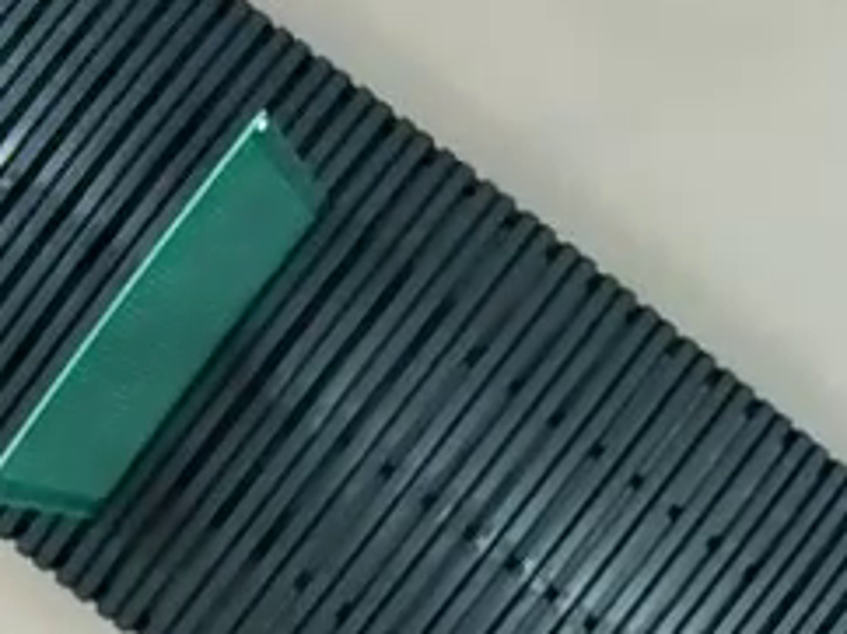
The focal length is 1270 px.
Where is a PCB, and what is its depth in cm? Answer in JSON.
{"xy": [148, 320], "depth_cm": 32.3}
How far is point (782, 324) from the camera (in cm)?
40.8
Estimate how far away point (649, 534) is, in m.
0.384
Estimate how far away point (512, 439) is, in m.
0.381
